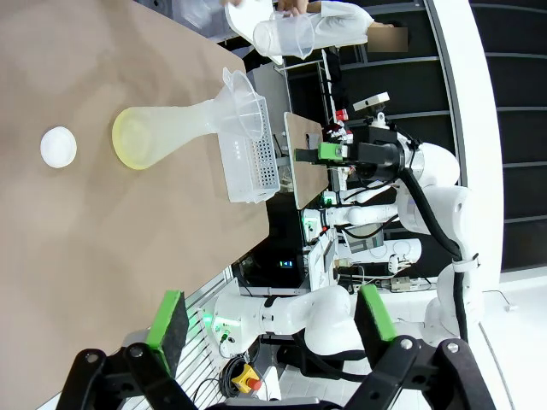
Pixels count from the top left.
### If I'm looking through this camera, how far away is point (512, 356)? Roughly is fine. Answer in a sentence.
From the viewpoint of this photo, point (512, 356) is 93 in away.

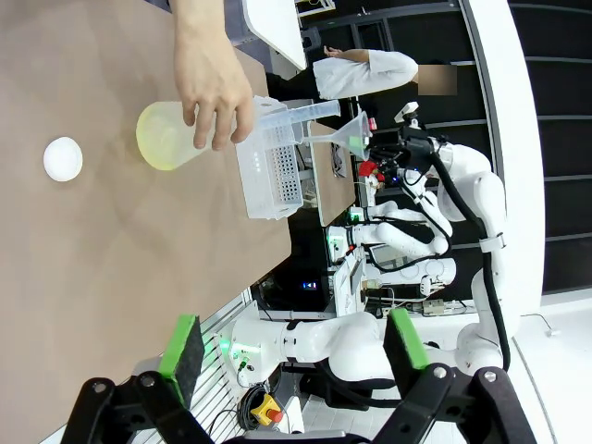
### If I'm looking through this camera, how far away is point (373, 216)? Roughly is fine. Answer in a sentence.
From the viewpoint of this photo, point (373, 216) is 101 in away.

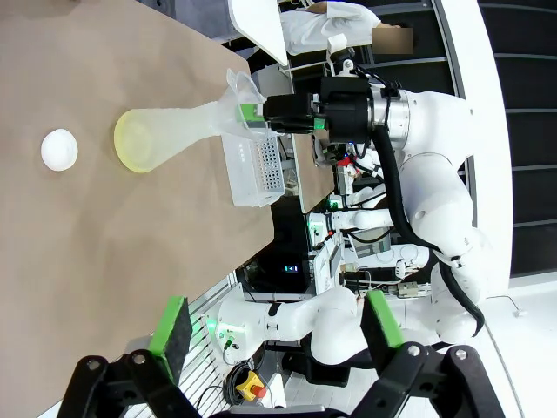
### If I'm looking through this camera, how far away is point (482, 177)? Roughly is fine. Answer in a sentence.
From the viewpoint of this photo, point (482, 177) is 152 in away.

